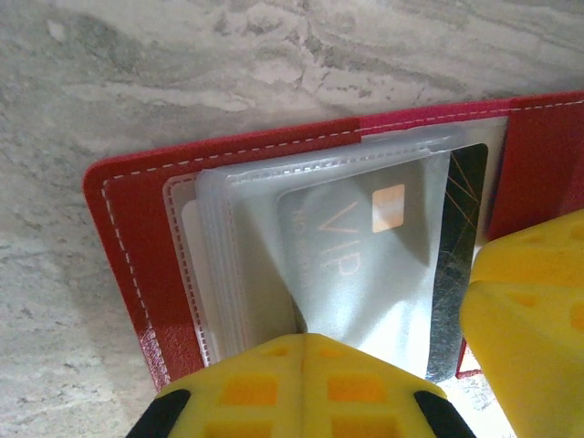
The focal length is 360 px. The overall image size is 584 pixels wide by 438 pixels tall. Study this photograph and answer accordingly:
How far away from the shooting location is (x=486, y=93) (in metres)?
0.09

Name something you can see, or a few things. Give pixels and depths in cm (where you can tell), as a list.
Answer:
- credit cards [355,275]: 8.8 cm
- clear pocket [260,246]

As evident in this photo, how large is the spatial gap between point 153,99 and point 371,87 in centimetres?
4.7

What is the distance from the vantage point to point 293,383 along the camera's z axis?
0.216 feet

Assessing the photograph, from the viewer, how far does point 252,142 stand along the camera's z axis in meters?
0.07

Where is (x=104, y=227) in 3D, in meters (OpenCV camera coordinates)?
(-0.039, 0.002, 0.073)

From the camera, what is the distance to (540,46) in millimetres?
92

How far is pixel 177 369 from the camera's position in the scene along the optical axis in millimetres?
92

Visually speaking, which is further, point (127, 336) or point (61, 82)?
point (127, 336)

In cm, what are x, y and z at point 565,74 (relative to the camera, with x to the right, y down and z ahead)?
(7.5, -4.1, 9.9)

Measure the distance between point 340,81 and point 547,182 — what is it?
0.07 metres

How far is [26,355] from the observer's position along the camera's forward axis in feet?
0.27

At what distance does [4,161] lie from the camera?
6.5cm

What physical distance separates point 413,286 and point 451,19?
0.07 metres

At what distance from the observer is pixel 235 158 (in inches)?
2.96

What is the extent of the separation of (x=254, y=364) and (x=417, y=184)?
5.4 centimetres

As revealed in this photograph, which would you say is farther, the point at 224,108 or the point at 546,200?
the point at 546,200

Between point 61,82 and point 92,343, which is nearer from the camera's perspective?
point 61,82
